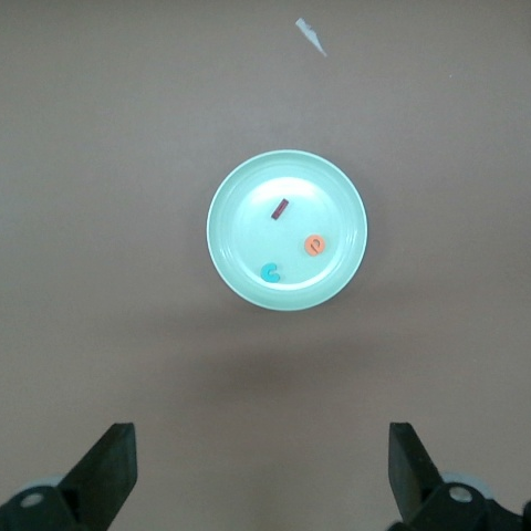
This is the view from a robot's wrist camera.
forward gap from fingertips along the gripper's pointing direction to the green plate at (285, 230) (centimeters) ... 38.9
